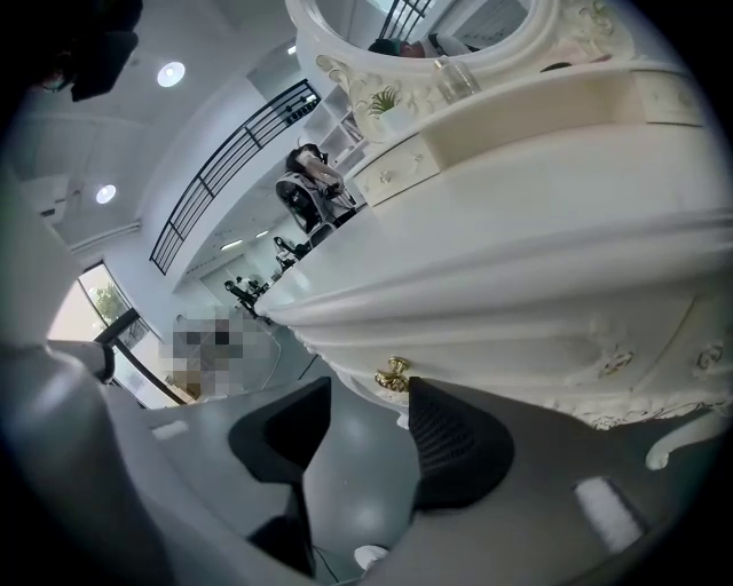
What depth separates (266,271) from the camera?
511.7cm

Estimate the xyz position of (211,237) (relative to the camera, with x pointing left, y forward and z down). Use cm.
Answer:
(362.2, 321.0, -124.9)

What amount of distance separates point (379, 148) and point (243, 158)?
13.781 ft

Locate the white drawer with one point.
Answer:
(515, 340)

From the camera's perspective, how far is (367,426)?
2.371 feet

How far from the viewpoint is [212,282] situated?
13.950 ft

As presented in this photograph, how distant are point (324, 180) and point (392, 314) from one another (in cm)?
130.3

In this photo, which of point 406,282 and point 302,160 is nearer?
point 406,282

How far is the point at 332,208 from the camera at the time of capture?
3.909ft

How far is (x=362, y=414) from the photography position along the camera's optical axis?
2.592 feet

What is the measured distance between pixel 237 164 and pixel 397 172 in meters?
4.280

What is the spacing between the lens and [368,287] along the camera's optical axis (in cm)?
8.1

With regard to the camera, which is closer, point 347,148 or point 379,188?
point 379,188

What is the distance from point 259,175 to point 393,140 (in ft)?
12.698

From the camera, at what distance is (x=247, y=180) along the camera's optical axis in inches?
108.61

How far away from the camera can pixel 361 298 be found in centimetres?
8.3

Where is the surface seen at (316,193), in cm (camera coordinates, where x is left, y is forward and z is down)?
(33.3, 109.3, -67.1)

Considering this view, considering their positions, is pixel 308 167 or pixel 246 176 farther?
pixel 246 176
